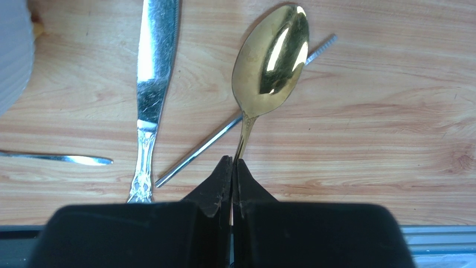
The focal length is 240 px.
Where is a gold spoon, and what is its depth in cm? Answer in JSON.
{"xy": [270, 62], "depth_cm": 14.3}
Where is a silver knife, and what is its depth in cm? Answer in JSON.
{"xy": [161, 11], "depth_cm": 13.2}
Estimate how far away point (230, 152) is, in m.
0.204
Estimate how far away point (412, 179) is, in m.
0.242
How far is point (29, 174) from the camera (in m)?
0.204
